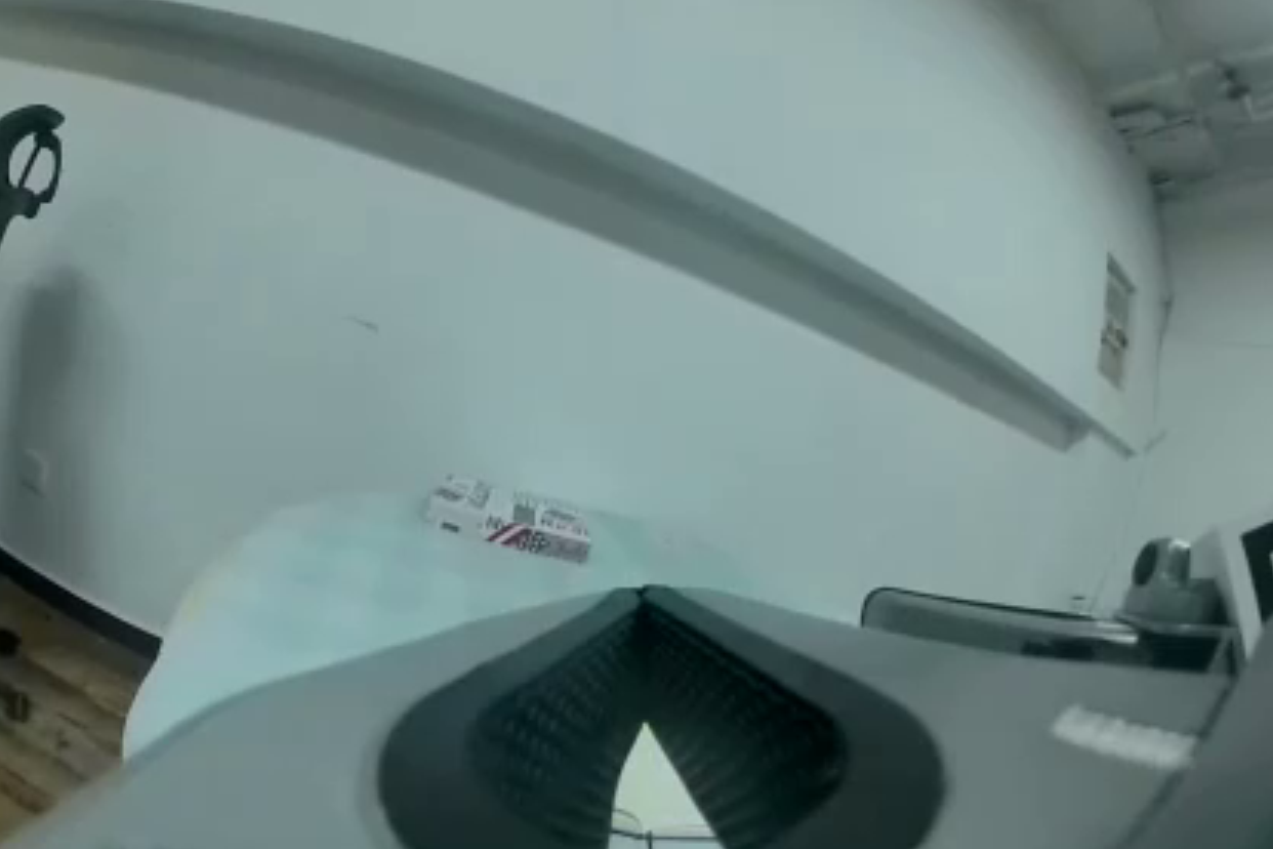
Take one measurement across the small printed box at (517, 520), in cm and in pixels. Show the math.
Real size ≈ 24.9 cm
Opposite edges: (431, 497), (588, 540)
Size in the image = sqrt((588 - 431)^2 + (540 - 497)^2) = 163 px
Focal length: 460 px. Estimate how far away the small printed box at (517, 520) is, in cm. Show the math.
Distance from the camera = focal length * real size / size in the image = 460 * 24.9 / 163 = 70.3 cm
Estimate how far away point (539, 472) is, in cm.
99.2
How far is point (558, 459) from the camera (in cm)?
100.2
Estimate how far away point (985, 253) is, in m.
1.174
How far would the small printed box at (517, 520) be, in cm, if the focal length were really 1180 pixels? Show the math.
Distance from the camera = focal length * real size / size in the image = 1180 * 24.9 / 163 = 180.3 cm
